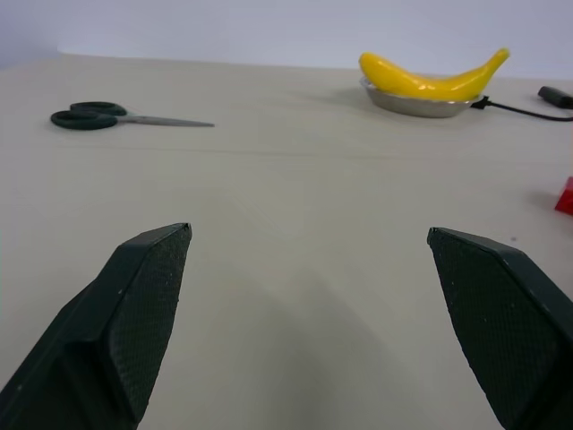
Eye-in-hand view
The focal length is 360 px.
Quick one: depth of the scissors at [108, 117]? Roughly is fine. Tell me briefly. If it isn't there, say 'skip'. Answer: 0.34 metres, roughly.
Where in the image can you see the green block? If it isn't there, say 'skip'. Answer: skip
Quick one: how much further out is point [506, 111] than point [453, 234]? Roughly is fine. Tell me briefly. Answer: Roughly 0.40 metres.
